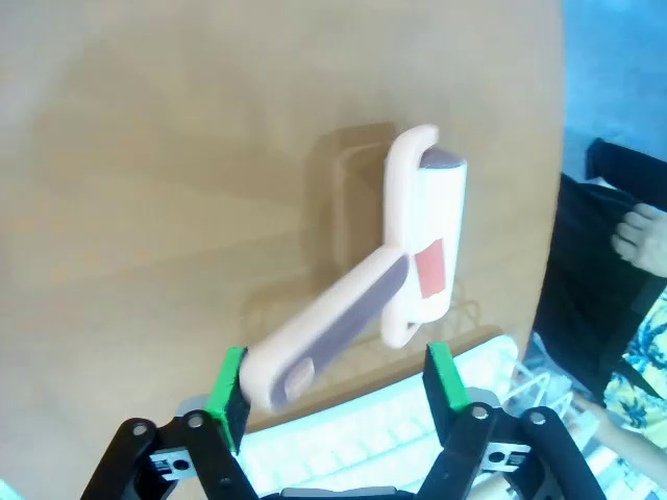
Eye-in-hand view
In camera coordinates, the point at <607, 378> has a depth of 51cm.
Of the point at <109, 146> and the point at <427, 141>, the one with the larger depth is the point at <427, 141>.
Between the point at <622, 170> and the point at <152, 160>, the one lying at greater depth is the point at <622, 170>.
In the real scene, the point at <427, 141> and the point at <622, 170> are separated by 176cm, point to point.
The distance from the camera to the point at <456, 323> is 32cm.
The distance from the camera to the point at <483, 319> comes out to 33cm.
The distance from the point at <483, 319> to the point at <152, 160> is 30cm.
